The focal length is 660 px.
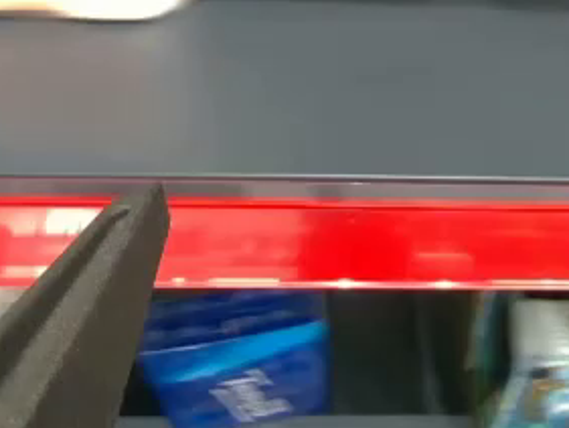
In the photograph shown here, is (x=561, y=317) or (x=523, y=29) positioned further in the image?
(x=561, y=317)

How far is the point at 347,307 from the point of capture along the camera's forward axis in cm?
72.7

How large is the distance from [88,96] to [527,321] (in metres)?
0.33

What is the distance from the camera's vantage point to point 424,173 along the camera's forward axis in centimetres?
27.7

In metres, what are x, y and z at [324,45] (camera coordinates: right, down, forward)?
(0.022, -0.086, 0.342)

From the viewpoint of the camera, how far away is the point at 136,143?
298 mm

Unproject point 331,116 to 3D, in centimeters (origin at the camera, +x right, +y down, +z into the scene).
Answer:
(2.3, -4.4, 30.4)

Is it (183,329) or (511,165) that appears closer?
(511,165)

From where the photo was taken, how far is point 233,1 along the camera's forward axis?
0.37 m

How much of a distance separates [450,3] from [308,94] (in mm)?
113

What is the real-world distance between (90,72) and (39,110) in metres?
0.03

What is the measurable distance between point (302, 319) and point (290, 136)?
0.27 meters

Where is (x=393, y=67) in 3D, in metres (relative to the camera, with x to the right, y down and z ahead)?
(0.055, -0.072, 0.327)

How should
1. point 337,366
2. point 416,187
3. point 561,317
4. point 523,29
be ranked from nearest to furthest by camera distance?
point 416,187 < point 523,29 < point 561,317 < point 337,366

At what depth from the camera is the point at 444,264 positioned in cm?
27.9

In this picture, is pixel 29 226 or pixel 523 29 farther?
pixel 523 29

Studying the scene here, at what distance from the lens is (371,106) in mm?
309

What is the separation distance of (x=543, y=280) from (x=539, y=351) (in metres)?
0.20

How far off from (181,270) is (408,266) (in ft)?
0.32

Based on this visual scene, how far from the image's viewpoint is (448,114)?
30.2 centimetres

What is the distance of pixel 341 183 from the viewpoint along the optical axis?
27.6cm

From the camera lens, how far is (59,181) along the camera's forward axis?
0.934 ft

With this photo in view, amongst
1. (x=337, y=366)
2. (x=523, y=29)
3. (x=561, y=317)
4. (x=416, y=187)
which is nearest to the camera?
(x=416, y=187)
